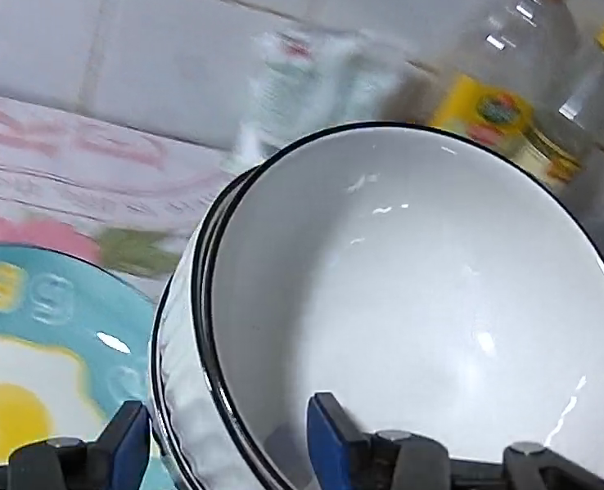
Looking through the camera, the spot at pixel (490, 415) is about 0.207 metres away.
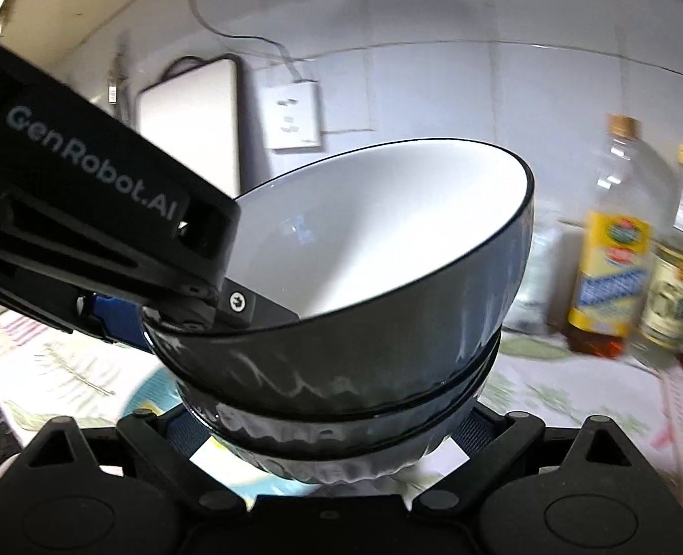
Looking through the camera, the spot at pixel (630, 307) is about 0.313 metres away.
